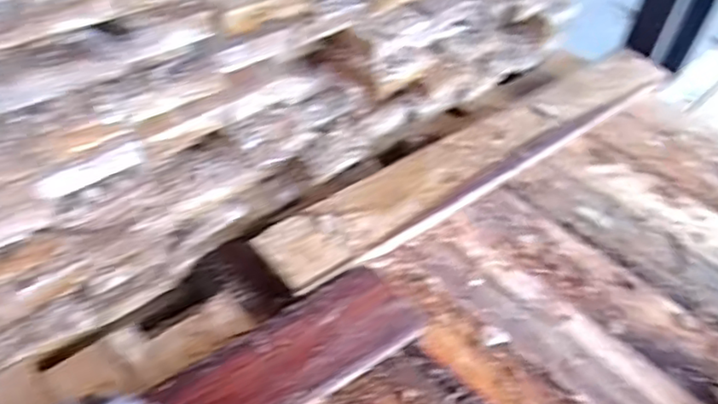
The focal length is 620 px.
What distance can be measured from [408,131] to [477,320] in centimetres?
23.7

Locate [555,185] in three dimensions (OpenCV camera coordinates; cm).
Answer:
(20.3, -1.7, 64.1)

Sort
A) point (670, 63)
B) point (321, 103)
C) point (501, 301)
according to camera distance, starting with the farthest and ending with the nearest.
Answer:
point (670, 63) > point (321, 103) > point (501, 301)

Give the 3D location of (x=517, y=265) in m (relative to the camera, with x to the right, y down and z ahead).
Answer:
(0.143, 0.058, 0.563)

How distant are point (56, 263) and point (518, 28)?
58.9cm

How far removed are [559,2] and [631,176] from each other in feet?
0.78

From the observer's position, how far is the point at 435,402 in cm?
46.1

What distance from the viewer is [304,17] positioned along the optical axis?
1.575 feet

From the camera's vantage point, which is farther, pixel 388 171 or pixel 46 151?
pixel 388 171

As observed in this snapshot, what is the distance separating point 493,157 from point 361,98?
5.78 inches

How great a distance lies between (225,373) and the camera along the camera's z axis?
436mm

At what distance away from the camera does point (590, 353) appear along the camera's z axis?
0.50m

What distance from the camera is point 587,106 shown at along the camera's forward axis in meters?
0.71

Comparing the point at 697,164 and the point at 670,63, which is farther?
the point at 670,63

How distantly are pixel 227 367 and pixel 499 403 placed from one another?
0.20 meters

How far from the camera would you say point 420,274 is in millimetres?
544

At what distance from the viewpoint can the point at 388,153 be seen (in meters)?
0.67

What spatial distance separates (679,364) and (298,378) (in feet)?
1.00

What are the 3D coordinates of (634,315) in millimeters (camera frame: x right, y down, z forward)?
(235, 97, 532)

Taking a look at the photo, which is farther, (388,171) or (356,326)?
(388,171)

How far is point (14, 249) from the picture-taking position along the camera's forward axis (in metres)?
0.39

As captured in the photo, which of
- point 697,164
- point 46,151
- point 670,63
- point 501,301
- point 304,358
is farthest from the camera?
point 670,63

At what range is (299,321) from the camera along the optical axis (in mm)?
478
